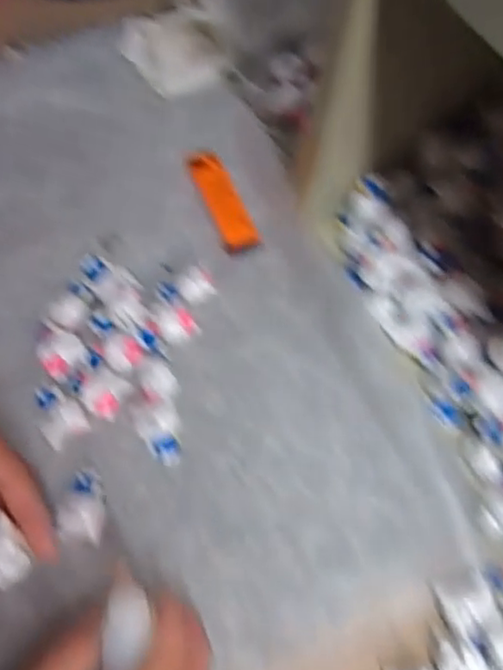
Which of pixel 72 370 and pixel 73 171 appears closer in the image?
pixel 72 370

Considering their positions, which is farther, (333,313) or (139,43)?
(139,43)

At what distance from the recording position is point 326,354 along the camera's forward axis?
1.306 ft

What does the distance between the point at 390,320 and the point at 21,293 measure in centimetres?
22.4

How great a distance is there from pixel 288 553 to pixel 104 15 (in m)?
0.433

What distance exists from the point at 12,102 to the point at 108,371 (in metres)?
0.229

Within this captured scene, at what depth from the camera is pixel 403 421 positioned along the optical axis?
0.380 m

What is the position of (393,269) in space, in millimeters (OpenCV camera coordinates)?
(84, -39, 384)

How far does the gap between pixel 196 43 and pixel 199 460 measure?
312mm

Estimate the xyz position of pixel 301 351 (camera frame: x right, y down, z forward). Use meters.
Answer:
(0.031, 0.010, 0.403)

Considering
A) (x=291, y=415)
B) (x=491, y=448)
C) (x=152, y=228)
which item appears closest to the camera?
(x=491, y=448)

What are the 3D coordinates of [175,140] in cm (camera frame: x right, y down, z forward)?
(-5.5, -14.0, 45.3)

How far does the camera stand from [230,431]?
377mm

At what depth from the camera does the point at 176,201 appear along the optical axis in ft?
1.424

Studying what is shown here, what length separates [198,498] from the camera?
357mm

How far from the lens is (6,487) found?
0.962 feet

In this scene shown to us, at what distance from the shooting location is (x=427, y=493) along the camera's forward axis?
14.36 inches

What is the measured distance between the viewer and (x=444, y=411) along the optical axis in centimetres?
37.4

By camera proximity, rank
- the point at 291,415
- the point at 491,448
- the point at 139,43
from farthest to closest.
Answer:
the point at 139,43 → the point at 291,415 → the point at 491,448

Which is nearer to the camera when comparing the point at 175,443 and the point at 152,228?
the point at 175,443

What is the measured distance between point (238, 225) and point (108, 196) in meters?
0.092

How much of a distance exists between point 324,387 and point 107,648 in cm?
18.4

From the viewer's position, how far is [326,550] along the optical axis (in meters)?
0.352
